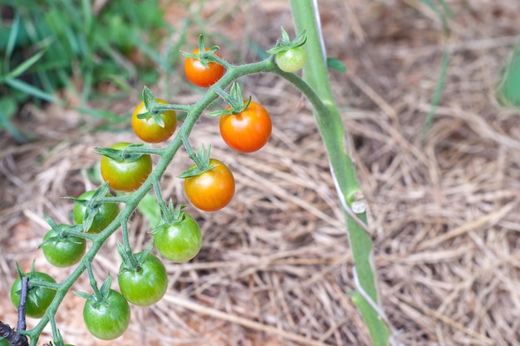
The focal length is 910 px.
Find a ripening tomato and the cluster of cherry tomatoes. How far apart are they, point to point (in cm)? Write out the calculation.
Ripening tomato: at (143, 281), depth ≈ 44.9 cm
Cluster of cherry tomatoes: at (169, 234), depth ≈ 45.3 cm
Difference in the image plane ≈ 2.6 cm
Depth difference = 45.3 − 44.9 = 0.4 cm
Total distance = √(difference in the image plane² + depth difference²) = √(2.6² + 0.4²) = 2.6 cm
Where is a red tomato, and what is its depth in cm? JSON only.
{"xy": [211, 187], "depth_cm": 45.8}
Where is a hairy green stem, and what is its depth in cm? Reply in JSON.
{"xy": [182, 138], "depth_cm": 45.6}
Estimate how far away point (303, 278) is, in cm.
75.8
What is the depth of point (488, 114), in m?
0.935
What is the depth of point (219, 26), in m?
1.123
